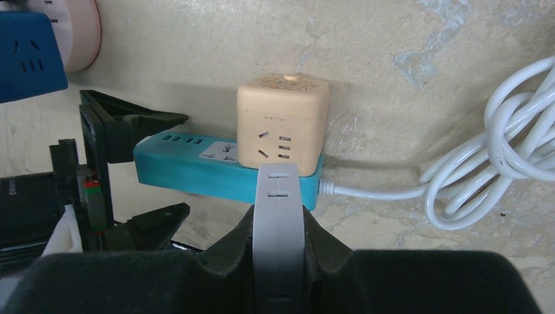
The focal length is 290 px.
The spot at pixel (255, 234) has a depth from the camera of 95 mm.
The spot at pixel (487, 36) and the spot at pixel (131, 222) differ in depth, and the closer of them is the spot at pixel (487, 36).
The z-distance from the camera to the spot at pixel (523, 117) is 163 mm.
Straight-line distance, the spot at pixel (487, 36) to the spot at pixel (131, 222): 309 mm.
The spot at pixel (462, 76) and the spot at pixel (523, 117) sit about 48 mm from each other.
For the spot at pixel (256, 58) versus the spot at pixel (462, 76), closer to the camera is the spot at pixel (462, 76).
